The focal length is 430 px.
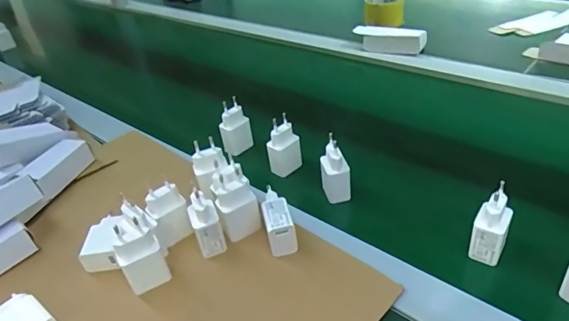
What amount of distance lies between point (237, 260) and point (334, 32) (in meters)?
1.547

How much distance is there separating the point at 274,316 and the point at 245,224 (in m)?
0.101

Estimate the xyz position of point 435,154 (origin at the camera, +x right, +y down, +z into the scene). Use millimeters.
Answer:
(297, -12, 853)

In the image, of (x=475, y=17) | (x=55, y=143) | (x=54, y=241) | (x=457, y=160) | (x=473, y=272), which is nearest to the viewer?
(x=473, y=272)

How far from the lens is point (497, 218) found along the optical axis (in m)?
0.403

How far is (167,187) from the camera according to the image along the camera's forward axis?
1.486 feet

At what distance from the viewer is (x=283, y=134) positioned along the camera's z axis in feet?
1.813

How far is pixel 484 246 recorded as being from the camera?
41.1 cm

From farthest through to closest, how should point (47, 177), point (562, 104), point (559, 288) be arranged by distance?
1. point (562, 104)
2. point (47, 177)
3. point (559, 288)

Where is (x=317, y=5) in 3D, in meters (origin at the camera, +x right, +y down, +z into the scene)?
(0.133, -0.616, 1.729)

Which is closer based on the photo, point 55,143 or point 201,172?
point 201,172

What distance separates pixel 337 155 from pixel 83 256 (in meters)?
0.288

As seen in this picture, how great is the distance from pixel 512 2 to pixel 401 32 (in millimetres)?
303

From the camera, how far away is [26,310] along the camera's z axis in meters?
0.391

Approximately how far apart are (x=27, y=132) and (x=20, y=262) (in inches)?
8.03

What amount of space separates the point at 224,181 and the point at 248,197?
0.098ft

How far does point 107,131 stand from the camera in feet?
3.326

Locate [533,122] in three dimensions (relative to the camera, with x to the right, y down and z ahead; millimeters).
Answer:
(440, -67, 767)

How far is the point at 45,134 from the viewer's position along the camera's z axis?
23.43 inches

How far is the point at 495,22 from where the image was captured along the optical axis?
0.890 m

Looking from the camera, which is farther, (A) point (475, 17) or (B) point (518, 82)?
(A) point (475, 17)

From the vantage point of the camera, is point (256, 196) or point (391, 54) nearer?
point (256, 196)

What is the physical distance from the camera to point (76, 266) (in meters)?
0.464
